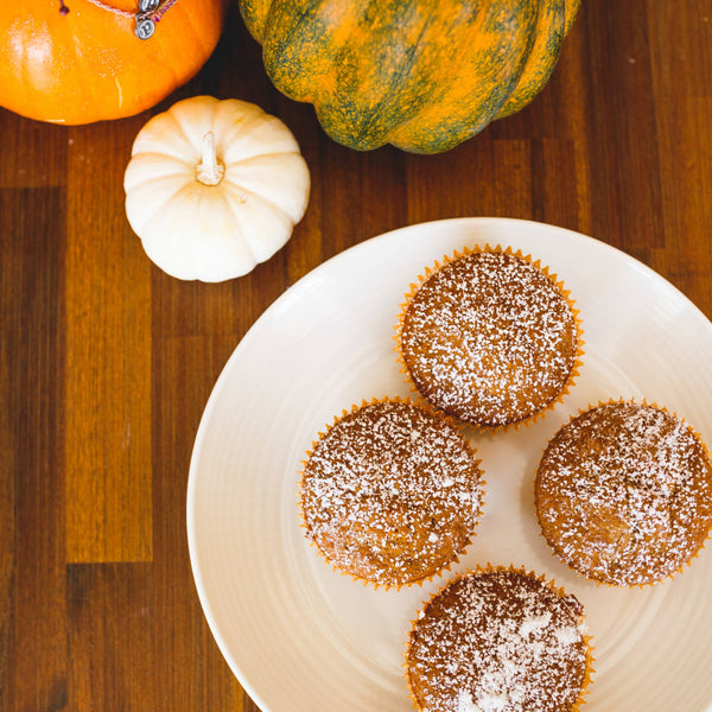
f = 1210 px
How wide does the muffin liner @ [468, 538] measure? (in inches) Roughly is fine. Don't use digits. Answer: three inches
How far should the jaws open to grab the pumpkin muffin @ [391, 494]? (in inches) Roughly is fine. Don't use digits. Answer: three inches
Edge to edge, how wide is the white mini pumpkin @ [214, 186]? (in inches) Roughly is fine. Don't use digits. Answer: three inches
